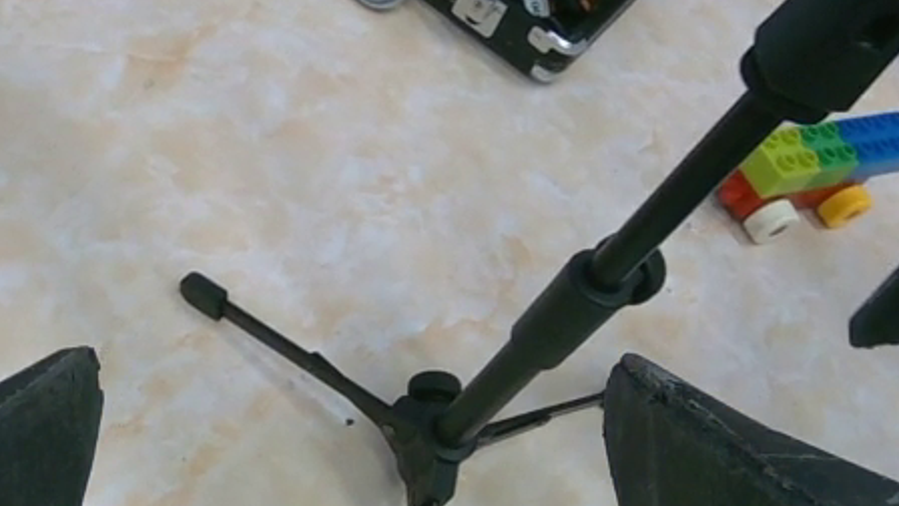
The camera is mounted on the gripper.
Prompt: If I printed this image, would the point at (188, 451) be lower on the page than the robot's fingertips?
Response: Yes.

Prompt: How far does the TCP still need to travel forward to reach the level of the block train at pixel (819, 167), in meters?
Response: Still 0.264 m.

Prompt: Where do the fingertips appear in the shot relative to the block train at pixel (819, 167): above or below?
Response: The fingertips appear below the block train at pixel (819, 167) in the shot.

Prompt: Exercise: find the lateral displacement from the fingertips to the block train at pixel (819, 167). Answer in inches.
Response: For the block train at pixel (819, 167): 10.3 in to the right.

